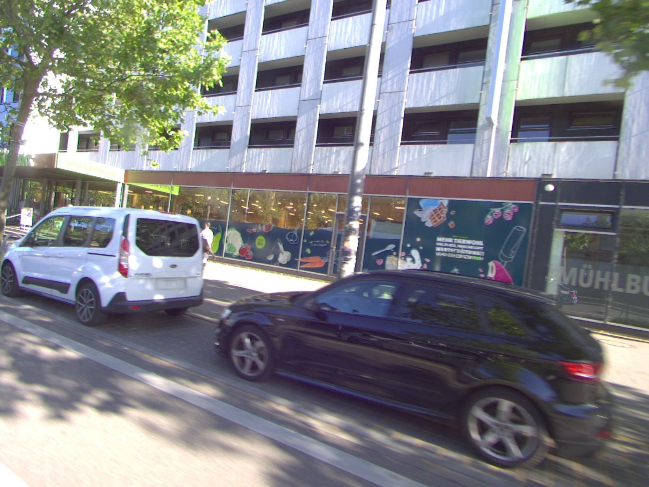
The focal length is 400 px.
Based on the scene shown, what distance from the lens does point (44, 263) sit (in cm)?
658

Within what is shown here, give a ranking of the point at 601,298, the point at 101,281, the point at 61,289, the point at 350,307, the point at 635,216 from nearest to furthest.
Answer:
the point at 350,307
the point at 101,281
the point at 61,289
the point at 601,298
the point at 635,216

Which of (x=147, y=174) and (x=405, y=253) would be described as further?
(x=147, y=174)

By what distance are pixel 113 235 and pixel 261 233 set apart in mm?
10867

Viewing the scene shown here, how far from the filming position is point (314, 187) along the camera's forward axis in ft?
51.0

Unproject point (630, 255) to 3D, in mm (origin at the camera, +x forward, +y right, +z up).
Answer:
(16838, 12542, -466)

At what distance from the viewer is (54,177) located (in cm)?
2258

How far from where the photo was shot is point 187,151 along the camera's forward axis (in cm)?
2228

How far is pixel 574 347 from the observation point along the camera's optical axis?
10.6ft

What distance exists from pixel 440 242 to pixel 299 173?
7.91m

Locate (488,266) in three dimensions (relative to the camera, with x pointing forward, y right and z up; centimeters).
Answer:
(1229, 497, -68)

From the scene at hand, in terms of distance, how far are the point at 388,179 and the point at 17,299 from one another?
1095 centimetres

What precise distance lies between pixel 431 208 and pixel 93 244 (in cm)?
1017

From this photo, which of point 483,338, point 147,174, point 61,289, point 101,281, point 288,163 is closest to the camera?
point 483,338

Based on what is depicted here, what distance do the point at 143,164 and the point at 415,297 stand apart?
24.0m

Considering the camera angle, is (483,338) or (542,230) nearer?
(483,338)

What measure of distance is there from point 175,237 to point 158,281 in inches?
52.3

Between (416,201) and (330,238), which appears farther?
(330,238)

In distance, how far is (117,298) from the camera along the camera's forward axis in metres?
5.70

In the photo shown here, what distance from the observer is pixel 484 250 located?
1238cm

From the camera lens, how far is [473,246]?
12.5m

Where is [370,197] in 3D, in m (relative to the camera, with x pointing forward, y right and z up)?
(14.40, 1.66, 1.59)

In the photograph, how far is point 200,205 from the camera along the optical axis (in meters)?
29.0
